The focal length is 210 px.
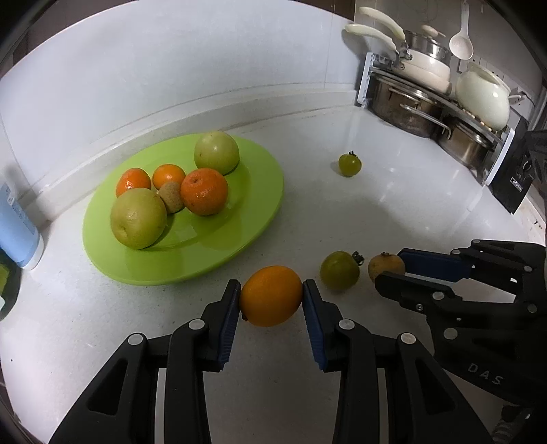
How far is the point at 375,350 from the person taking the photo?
0.208 ft

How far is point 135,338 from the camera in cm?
6.2

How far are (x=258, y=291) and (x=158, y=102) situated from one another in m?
0.281

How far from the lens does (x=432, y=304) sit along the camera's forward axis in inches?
3.06

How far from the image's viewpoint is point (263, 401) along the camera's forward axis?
0.318 feet

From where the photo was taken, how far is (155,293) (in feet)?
0.454

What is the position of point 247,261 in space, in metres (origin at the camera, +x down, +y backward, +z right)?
(0.022, -0.161, -0.018)

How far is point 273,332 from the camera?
12.7 cm

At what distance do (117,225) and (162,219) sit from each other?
0.038 metres

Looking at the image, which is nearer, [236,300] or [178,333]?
[178,333]

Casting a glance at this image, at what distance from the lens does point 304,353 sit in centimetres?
11.8

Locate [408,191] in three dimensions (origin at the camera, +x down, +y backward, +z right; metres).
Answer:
(-0.053, -0.231, 0.180)

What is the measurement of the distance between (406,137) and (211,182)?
442mm

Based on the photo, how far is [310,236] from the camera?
7.02 inches

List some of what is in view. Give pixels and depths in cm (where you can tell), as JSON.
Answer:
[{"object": "black box", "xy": [513, 184]}, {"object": "green plate", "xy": [253, 212], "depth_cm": 17.2}, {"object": "loose orange", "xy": [270, 295], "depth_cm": 10.3}, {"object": "white kettle", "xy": [482, 92]}]

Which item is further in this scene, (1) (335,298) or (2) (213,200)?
(2) (213,200)

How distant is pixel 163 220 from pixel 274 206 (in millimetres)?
91
